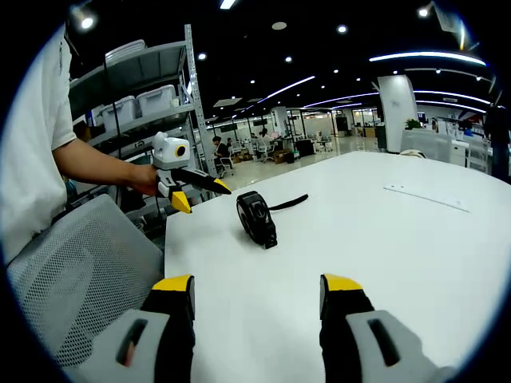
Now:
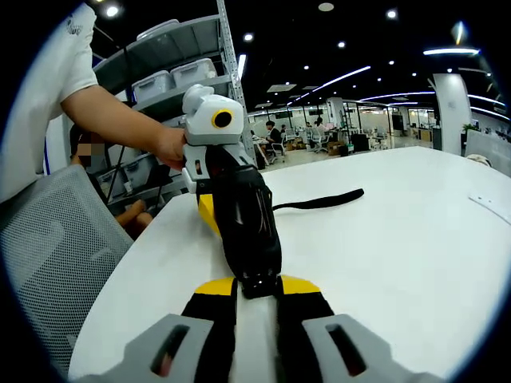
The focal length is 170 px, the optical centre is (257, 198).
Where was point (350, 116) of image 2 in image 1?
[294, 124]
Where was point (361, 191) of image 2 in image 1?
[306, 196]
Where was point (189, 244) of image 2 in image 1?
[217, 240]
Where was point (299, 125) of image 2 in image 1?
[245, 137]
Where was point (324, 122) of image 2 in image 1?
[269, 132]
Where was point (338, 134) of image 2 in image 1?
[283, 142]
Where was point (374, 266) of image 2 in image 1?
[317, 227]
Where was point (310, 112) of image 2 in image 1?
[254, 122]
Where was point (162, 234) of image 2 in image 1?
[189, 241]
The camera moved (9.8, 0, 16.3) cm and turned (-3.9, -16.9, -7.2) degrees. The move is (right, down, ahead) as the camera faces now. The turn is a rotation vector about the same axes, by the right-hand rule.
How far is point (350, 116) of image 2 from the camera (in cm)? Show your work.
Match in image 1: (294, 124)
Lens distortion: too large to triangulate
Estimated depth ≈ 468.4 cm
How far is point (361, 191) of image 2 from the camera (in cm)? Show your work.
Match in image 1: (306, 196)
Lens distortion: too large to triangulate
Estimated depth ≈ 22.1 cm
